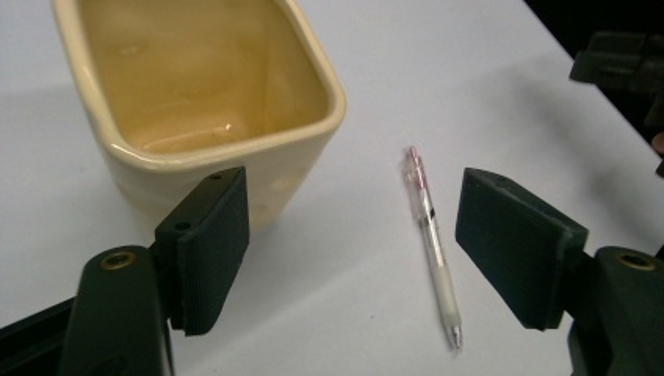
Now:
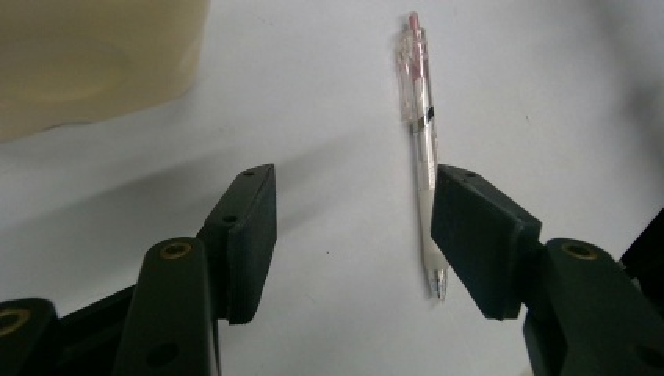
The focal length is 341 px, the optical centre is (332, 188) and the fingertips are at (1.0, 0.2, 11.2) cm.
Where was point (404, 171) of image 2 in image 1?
[419, 254]
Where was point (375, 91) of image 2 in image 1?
[391, 201]
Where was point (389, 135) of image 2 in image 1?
[405, 230]
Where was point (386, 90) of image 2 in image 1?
[399, 198]
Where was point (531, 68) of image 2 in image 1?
[504, 170]
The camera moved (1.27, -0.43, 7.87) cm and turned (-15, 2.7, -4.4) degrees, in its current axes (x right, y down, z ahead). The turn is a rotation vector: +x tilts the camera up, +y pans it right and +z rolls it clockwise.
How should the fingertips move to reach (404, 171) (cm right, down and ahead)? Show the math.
Same point in image 1: (419, 254)
Lens distortion: small
Without the rotation = (419, 254) rotated by (15, -2.7, 4.4) degrees = (399, 169)
Parallax in x = 399 - 404 = -5 px, too small to triangulate
Depth ≈ 17.5 cm
Right of the camera = (x - centre x) × depth / focal length = (404 - 332) × 17.5 / 341 = 3.7 cm
Down from the camera = (y - centre y) × depth / focal length = (171 - 188) × 17.5 / 341 = -0.9 cm
Offset = (right, down, depth) - fingertips = (3.7, -0.9, 17.5) - (1.0, 0.2, 11.2) = (2.7, -1.1, 6.3) cm
Between the fingers? no
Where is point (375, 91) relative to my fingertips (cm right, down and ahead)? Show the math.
Same point in image 1: (391, 201)
Lens distortion: small
Without the rotation = (391, 201) rotated by (15, -2.7, 4.4) degrees = (378, 115)
Parallax in y = 115 - 91 = 24 px
Pixels from centre = 115 - 188 = -73 px
Depth = (focal length × move down - pixels from centre × move ahead) / parallax = (341 × (-0.43) - (-73) × 7.87) / 24 = (-146.63 - (-574.51)) / 24 = 427.88 / 24 = 17.8 cm
Right of the camera = (x - centre x) × depth / focal length = (375 - 332) × 17.8 / 341 = 2.2 cm
Down from the camera = (y - centre y) × depth / focal length = (91 - 188) × 17.8 / 341 = -5.1 cm
Offset = (right, down, depth) - fingertips = (2.2, -5.1, 17.8) - (1.0, 0.2, 11.2) = (1.2, -5.3, 6.6) cm
Between the fingers? no
